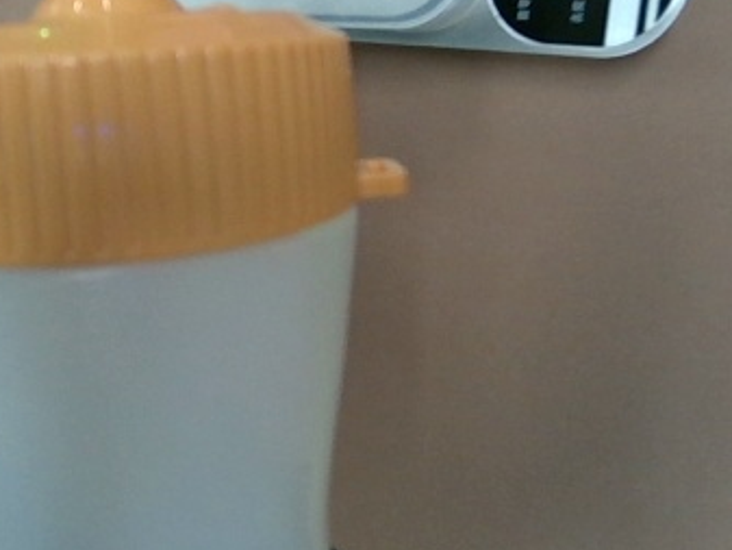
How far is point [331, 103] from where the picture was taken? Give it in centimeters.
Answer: 8.2cm
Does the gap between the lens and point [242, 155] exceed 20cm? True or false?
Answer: false
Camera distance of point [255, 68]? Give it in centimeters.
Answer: 7.3cm
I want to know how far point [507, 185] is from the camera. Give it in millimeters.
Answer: 272mm
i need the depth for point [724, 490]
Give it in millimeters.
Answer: 272mm
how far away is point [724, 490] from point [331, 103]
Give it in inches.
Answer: 9.2in
